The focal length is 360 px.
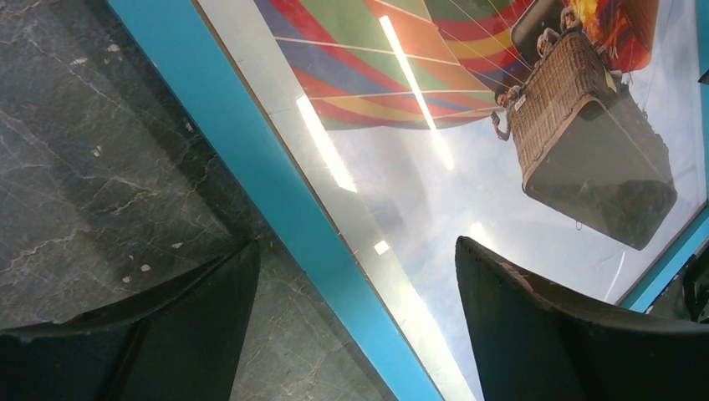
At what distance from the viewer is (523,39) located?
184mm

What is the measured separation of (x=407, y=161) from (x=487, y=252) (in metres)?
0.06

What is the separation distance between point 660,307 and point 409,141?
1.125 ft

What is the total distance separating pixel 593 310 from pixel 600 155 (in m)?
0.20

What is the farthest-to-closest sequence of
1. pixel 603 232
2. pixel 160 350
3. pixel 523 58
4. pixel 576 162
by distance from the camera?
1. pixel 603 232
2. pixel 576 162
3. pixel 523 58
4. pixel 160 350

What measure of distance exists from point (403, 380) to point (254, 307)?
3.42 inches

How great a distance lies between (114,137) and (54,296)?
0.06 meters

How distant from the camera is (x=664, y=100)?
0.25 meters

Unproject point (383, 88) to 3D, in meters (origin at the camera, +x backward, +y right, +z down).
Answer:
(-0.153, 0.010, -0.048)

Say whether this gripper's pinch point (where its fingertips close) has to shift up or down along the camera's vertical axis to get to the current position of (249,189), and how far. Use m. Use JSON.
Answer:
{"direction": "up", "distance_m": 0.023}

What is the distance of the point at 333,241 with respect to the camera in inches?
5.91

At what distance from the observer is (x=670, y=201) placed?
0.941 feet

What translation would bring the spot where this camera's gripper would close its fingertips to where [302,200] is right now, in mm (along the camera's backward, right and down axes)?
(10, -20, -19)

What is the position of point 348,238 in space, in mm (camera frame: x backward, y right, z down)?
(-158, -5, 16)

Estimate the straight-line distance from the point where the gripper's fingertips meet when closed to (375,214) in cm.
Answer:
2.0

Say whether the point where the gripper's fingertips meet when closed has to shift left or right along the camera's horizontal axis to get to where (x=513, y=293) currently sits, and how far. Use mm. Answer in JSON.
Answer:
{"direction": "right", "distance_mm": 42}

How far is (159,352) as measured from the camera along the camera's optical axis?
75 millimetres

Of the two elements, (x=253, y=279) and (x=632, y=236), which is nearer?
(x=253, y=279)

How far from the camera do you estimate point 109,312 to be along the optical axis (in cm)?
7.7

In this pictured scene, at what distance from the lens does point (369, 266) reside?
0.545 feet

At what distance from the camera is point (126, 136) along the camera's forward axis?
0.12 meters

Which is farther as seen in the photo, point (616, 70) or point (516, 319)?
point (616, 70)

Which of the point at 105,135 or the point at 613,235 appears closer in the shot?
the point at 105,135

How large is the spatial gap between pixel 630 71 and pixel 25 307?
1.077 ft

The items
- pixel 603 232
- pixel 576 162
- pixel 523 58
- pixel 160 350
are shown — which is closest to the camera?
pixel 160 350

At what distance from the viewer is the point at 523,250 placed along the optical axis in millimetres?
217

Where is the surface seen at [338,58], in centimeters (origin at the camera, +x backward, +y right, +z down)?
(-14.1, -0.9, -5.6)
